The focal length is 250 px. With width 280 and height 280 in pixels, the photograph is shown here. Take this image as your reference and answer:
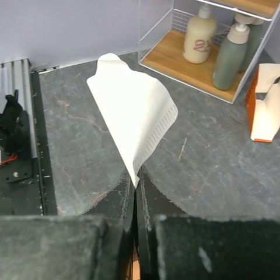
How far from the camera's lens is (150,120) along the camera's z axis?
0.119 m

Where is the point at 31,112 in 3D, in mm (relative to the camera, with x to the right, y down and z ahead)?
(-292, -73, 672)

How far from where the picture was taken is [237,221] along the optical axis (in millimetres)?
34

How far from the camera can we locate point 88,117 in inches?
26.15

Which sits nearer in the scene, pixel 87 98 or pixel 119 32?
pixel 87 98

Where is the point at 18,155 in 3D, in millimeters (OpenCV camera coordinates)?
(-286, 35, 591)

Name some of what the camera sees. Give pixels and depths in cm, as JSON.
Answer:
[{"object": "packet", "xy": [265, 102], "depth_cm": 59.6}, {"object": "filter", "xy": [135, 117], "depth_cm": 11.7}, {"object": "rack shelf", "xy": [173, 56], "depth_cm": 77.0}]

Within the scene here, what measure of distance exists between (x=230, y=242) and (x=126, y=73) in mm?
105

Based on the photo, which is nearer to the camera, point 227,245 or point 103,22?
point 227,245

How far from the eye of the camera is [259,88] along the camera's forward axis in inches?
23.40

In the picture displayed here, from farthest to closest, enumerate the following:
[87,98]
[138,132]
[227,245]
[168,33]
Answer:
1. [168,33]
2. [87,98]
3. [138,132]
4. [227,245]

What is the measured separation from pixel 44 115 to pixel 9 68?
0.229 m

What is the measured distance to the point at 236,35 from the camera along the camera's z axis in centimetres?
57.8

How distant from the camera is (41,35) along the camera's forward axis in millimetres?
735

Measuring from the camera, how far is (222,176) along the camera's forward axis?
57.6 cm

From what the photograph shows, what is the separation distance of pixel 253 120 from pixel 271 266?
0.637 m

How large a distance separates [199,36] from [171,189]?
0.413 m

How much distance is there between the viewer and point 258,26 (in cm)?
61.7
